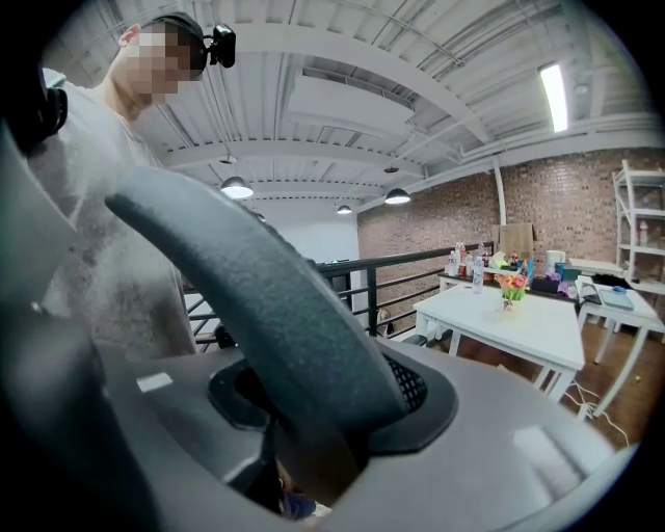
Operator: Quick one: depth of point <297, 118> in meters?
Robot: 1.49
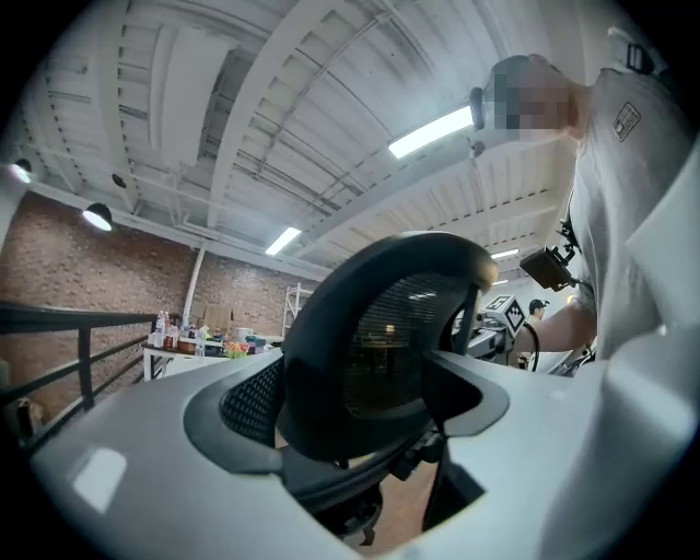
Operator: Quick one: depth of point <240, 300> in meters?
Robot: 3.23
